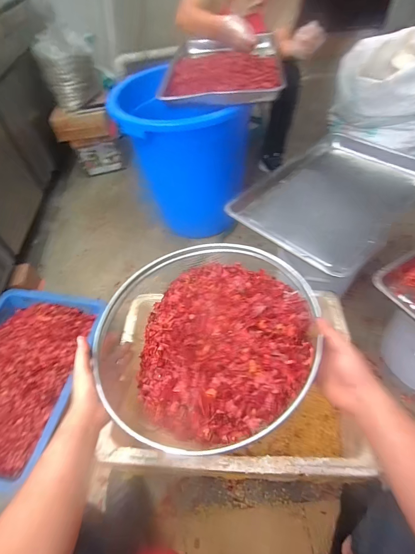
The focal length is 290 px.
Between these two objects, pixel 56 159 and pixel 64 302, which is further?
pixel 56 159

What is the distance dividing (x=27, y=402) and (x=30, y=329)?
0.222 meters

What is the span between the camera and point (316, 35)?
1019 mm

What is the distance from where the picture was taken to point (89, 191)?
1.672 meters

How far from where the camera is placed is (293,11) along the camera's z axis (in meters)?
1.232

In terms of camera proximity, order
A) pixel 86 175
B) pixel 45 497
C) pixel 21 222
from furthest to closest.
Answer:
pixel 86 175 > pixel 21 222 > pixel 45 497

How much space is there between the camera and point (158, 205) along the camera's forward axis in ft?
4.389

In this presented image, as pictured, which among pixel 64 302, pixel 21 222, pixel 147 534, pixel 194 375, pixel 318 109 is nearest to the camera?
pixel 194 375

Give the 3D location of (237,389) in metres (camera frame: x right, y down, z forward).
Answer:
(0.046, 0.172, 0.451)

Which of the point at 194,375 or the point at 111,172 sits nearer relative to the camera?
the point at 194,375

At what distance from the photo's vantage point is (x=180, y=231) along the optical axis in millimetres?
1392

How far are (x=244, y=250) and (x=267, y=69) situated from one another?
72.7 cm

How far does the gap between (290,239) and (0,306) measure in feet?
3.318

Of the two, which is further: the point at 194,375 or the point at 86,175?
the point at 86,175

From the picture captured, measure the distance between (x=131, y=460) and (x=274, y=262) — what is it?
0.523m

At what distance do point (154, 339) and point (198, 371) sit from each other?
13.1 centimetres

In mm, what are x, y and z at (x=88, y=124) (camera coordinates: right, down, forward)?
(-656, -842, 1621)

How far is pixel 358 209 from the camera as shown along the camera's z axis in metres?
0.902

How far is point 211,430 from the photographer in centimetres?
42.8

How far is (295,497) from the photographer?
778 millimetres

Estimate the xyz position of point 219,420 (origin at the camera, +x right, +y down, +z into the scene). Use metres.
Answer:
(0.017, 0.210, 0.432)

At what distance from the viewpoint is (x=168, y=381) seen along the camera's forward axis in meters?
0.498

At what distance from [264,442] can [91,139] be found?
172.4 centimetres
